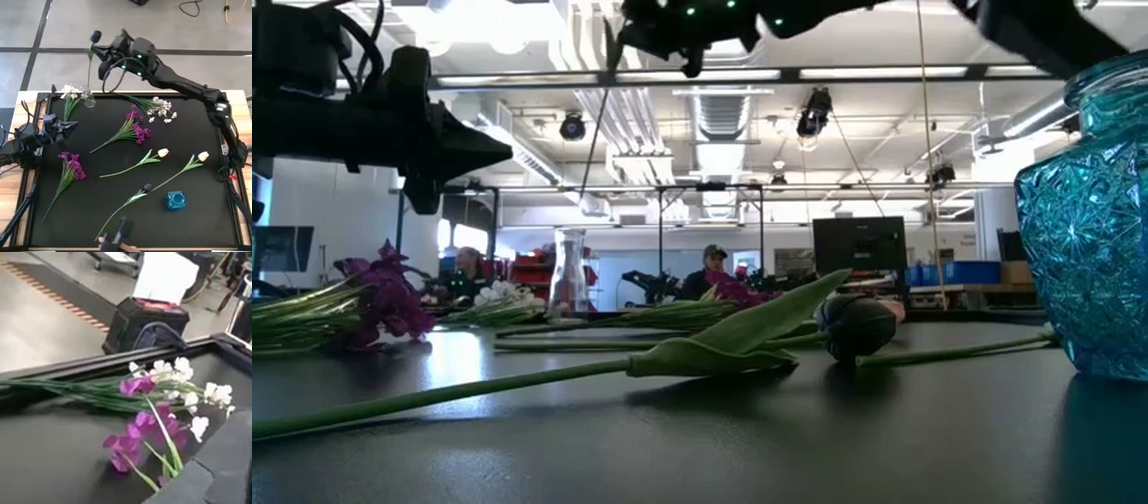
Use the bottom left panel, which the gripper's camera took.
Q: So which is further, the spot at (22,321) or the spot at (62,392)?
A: the spot at (22,321)
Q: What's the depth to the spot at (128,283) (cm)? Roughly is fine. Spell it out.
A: four hundred thirty-nine centimetres
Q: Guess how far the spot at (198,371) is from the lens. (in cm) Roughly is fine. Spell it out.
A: sixty-seven centimetres
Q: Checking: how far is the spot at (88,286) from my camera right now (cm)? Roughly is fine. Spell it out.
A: three hundred eighty-two centimetres
